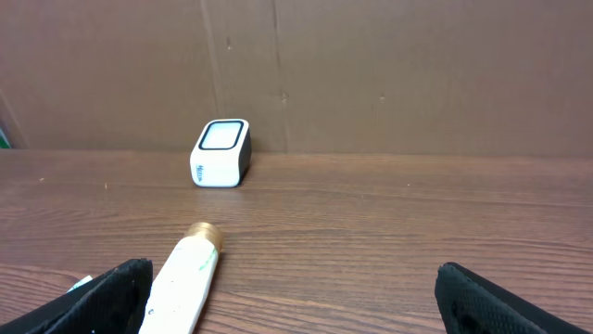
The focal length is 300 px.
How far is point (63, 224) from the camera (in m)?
0.47
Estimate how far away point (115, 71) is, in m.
0.69
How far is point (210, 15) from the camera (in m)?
0.58
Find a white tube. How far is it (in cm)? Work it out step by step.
Pixel: (182, 282)
Edge pixels: (158, 273), (208, 288)
Apparent size = √((208 − 158)² + (288 − 273)²) = 52 px
True size ≈ 5.6 cm
Depth = focal length × true size / apparent size = 300 × 5.6 / 52 = 32.3 cm
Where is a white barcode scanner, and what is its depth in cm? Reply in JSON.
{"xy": [220, 153], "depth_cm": 52.3}
